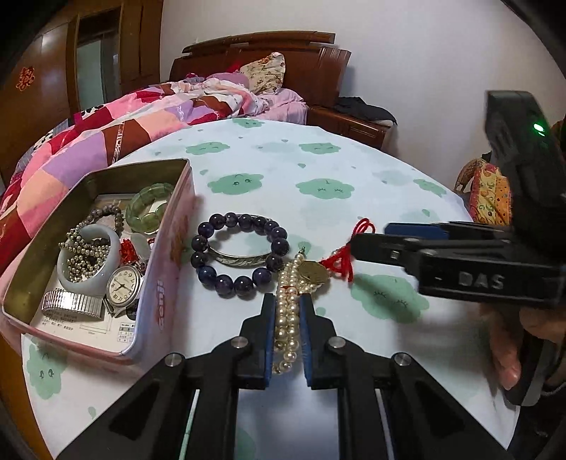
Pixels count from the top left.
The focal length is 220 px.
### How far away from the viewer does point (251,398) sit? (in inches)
About 3.9 inches

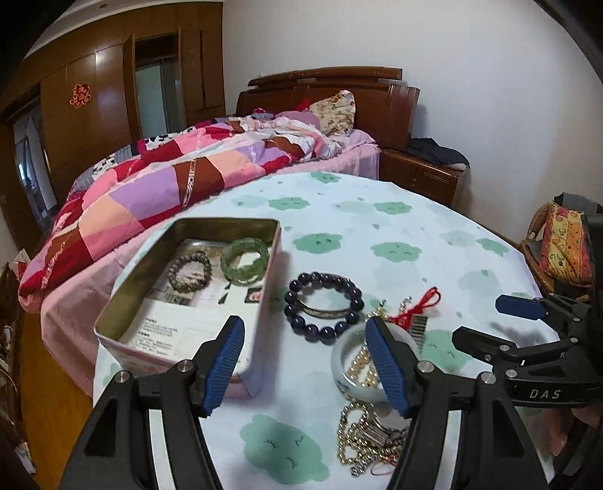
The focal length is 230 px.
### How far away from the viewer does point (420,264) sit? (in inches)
About 10.7 inches

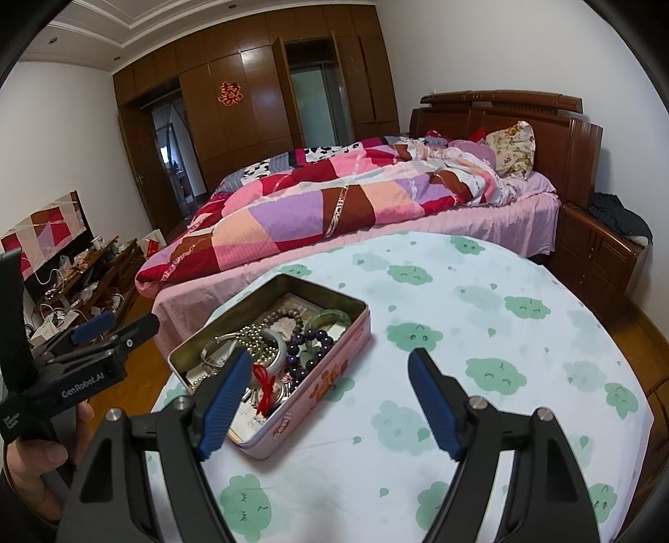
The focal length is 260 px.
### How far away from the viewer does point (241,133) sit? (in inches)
About 102.3 inches

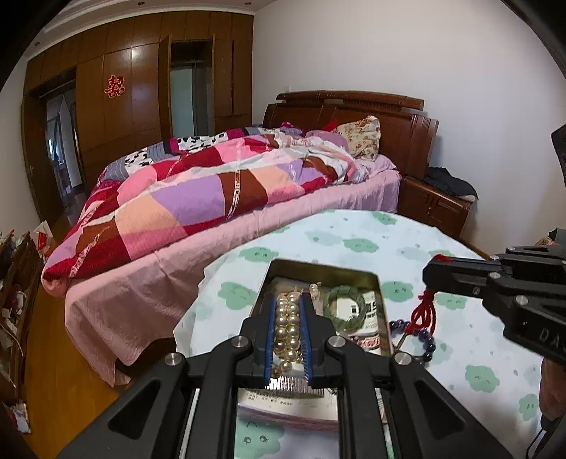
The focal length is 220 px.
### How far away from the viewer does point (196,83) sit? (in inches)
About 105.1 inches

